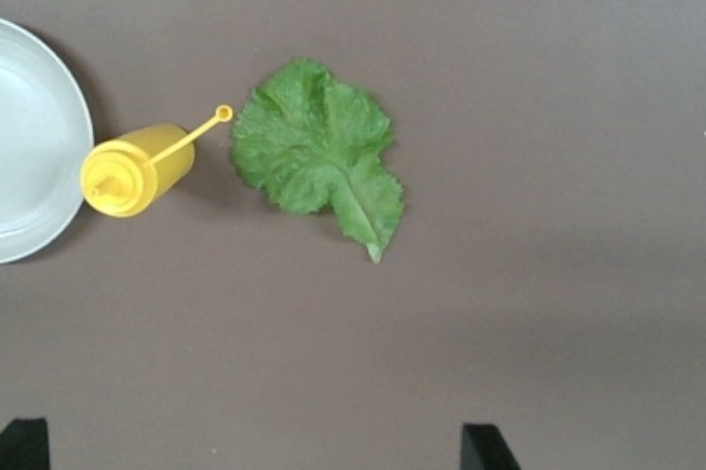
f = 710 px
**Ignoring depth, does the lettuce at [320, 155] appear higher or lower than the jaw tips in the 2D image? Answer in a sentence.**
In the 2D image, the lettuce at [320, 155] appears higher than the jaw tips.

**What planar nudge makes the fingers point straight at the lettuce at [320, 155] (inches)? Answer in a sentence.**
1.0 inches to the right and 1.5 inches up should do it.

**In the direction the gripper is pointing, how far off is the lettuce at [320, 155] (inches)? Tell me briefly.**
Estimated 15.5 inches.

